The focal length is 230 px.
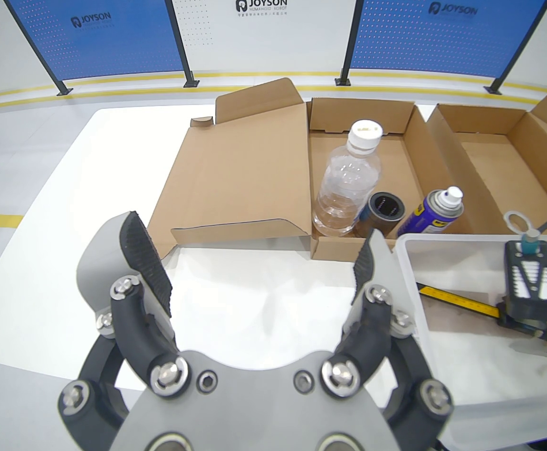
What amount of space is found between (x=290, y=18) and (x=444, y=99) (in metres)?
1.517

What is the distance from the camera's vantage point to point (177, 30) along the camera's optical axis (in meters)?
1.809

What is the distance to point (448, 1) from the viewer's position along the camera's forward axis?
5.135 feet

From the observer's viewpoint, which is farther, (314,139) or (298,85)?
(298,85)

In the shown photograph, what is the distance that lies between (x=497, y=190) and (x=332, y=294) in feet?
1.262

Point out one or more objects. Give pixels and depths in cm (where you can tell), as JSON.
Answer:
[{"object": "blue spray can", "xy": [433, 211], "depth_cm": 28.8}, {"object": "black cylinder", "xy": [386, 208], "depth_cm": 33.0}, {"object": "clear bottle", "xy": [345, 183]}]

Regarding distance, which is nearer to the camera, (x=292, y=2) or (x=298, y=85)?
(x=292, y=2)

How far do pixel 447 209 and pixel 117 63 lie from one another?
115.81 inches

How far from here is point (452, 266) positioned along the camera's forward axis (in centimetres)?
33.1

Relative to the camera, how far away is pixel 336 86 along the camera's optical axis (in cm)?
208.6

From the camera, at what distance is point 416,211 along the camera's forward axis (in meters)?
0.318

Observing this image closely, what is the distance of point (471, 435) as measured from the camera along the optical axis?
23.8cm

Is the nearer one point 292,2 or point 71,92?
point 292,2

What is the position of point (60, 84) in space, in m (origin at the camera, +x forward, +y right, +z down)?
(2.185, -2.333, -1.547)

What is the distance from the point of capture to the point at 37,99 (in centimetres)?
214.0

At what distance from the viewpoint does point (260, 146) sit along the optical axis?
0.420 meters

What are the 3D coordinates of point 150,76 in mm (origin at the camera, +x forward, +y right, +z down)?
(2173, -1248, -1523)

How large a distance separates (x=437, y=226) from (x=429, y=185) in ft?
0.437
